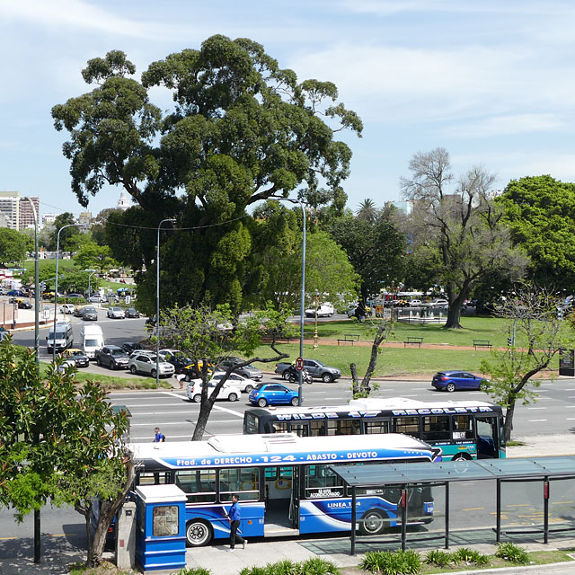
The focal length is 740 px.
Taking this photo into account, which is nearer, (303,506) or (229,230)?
(303,506)

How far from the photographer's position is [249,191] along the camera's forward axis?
58.8m

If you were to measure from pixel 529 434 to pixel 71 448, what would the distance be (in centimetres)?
2488

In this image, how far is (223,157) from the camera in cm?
5731

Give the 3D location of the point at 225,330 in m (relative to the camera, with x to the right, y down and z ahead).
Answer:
(-2.89, 1.97, 34.25)

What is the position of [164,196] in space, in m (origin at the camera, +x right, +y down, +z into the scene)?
(-10.43, -7.75, 62.97)

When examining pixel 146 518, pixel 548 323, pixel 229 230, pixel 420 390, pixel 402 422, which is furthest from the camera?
pixel 229 230

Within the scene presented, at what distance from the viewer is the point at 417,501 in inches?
762

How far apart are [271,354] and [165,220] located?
46.3 feet

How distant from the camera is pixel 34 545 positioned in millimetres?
17672

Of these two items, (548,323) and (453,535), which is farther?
(548,323)

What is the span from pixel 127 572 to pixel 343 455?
6541mm

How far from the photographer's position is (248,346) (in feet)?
100

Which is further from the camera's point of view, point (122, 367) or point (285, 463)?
point (122, 367)

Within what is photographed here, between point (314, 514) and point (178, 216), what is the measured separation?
45.8 metres

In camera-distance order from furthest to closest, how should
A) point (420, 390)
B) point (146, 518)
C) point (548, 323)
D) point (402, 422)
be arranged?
point (420, 390)
point (548, 323)
point (402, 422)
point (146, 518)

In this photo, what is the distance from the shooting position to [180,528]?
57.0 ft

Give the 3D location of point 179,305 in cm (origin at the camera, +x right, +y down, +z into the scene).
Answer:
(-870, 141, 5953)

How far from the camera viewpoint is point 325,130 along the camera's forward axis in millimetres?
63438

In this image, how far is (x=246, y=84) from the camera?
6100 cm

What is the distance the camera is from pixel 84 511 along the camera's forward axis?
16844mm

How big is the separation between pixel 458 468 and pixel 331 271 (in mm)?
54777

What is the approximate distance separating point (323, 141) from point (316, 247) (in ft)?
44.5
